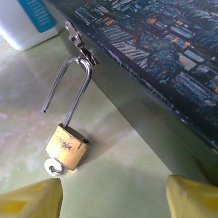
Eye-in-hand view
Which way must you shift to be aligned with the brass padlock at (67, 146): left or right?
left
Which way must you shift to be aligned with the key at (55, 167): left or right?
left
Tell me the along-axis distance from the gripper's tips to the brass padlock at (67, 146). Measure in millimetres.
48
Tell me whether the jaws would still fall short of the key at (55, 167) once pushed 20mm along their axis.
yes
